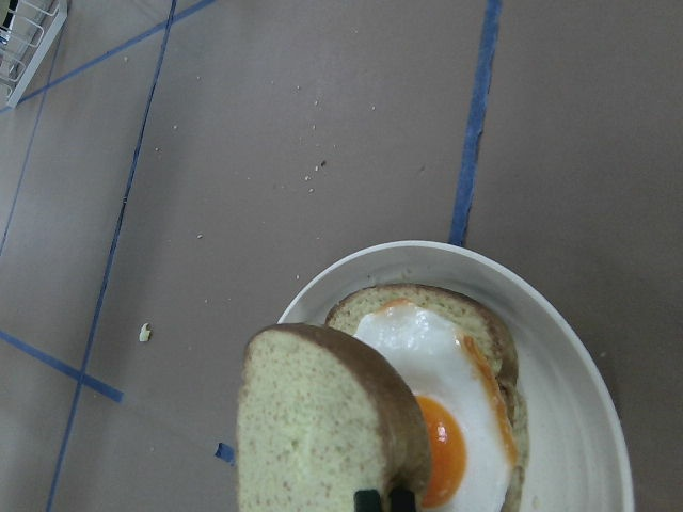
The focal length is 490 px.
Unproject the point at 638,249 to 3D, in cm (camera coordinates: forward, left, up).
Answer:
(20.1, -12.1, 0.2)

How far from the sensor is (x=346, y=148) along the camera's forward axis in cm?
32.6

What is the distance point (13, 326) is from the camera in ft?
2.220

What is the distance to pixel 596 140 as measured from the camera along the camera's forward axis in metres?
0.222

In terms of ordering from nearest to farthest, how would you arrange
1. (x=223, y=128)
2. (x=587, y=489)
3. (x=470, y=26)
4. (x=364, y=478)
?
1. (x=364, y=478)
2. (x=587, y=489)
3. (x=470, y=26)
4. (x=223, y=128)

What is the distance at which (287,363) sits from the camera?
0.169 meters

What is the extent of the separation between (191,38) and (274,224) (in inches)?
10.85

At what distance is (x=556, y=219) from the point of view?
225mm

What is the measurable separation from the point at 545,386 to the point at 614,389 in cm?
2.5

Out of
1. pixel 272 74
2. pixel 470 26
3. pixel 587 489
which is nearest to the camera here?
pixel 587 489

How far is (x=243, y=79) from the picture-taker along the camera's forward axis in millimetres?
426

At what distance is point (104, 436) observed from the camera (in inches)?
17.61

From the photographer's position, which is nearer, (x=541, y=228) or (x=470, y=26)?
(x=541, y=228)

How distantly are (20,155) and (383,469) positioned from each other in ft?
3.037

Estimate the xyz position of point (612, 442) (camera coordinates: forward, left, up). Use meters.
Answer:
(0.176, -0.096, -0.067)

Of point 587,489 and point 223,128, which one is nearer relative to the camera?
point 587,489

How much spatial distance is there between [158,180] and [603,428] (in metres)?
0.438

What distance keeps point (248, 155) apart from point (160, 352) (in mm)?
182

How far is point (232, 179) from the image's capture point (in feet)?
1.327

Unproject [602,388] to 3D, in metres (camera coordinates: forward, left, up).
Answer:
(0.182, -0.096, -0.050)

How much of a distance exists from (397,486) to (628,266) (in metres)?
0.132

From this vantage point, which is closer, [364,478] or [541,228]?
[364,478]

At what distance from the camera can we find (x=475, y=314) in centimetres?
21.5
